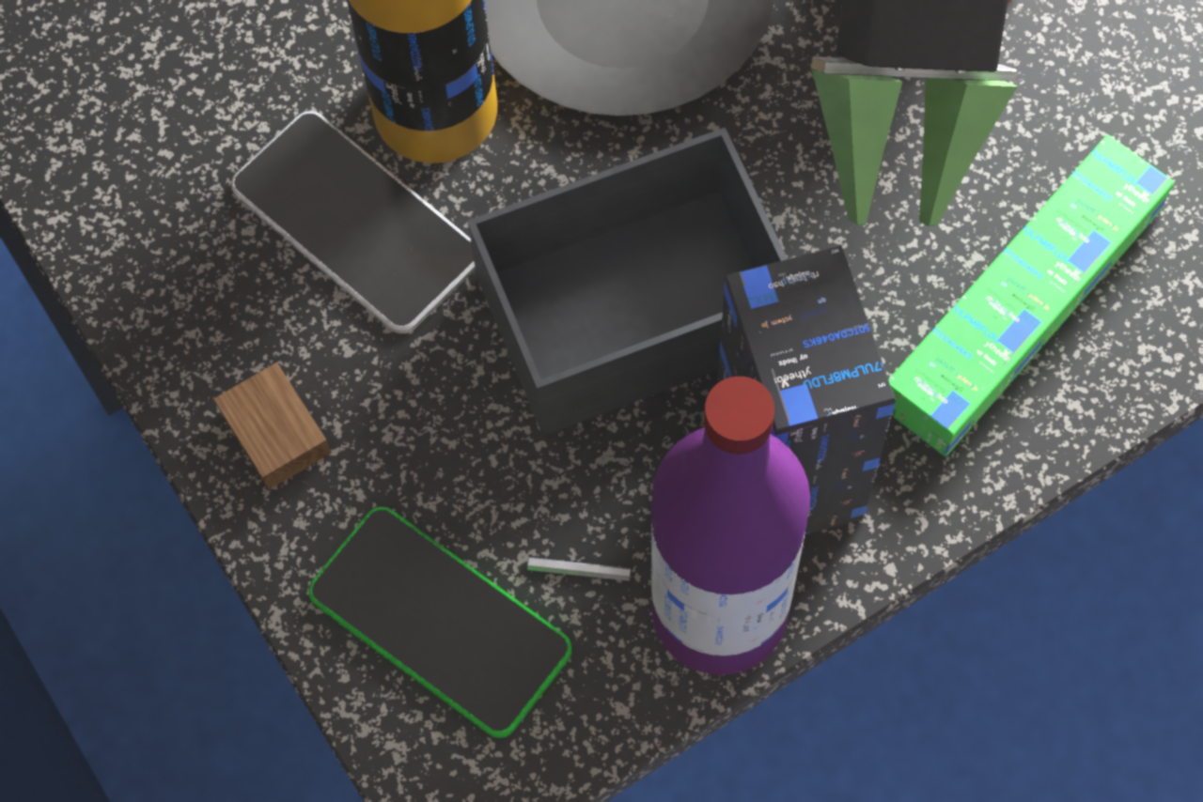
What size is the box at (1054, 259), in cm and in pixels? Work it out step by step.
Physical size ≈ 21.2 cm
Opposite edges: (909, 427), (1142, 160)
Size in pixels = √((1142 − 909)² + (427 − 160)²) = 354 px
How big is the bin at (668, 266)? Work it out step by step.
Physical size ≈ 16.4 cm
Opposite edges: (499, 330), (771, 228)
Size in pixels = √((771 − 499)² + (330 − 228)²) = 290 px
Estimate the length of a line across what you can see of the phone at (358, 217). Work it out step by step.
Physical size ≈ 7.3 cm
Opposite edges: (317, 266), (394, 176)
Size in pixels = √((394 − 317)² + (266 − 176)²) = 118 px
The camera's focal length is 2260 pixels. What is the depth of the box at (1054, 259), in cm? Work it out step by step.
Depth = focal length × physical size / size in pixels = 2260 × 21.2 / 354 = 135.3 cm
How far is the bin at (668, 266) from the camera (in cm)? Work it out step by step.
Depth = focal length × physical size / size in pixels = 2260 × 16.4 / 290 = 127.8 cm
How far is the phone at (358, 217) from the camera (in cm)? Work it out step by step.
Depth = focal length × physical size / size in pixels = 2260 × 7.3 / 118 = 139.8 cm
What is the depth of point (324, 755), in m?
2.167
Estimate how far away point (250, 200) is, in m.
1.349
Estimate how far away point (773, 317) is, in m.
1.124
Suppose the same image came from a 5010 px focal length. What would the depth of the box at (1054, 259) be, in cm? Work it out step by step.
Depth = focal length × physical size / size in pixels = 5010 × 21.2 / 354 = 300.0 cm
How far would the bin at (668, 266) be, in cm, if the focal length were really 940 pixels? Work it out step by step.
Depth = focal length × physical size / size in pixels = 940 × 16.4 / 290 = 53.2 cm
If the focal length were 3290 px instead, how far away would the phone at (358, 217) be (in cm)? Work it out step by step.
Depth = focal length × physical size / size in pixels = 3290 × 7.3 / 118 = 203.5 cm
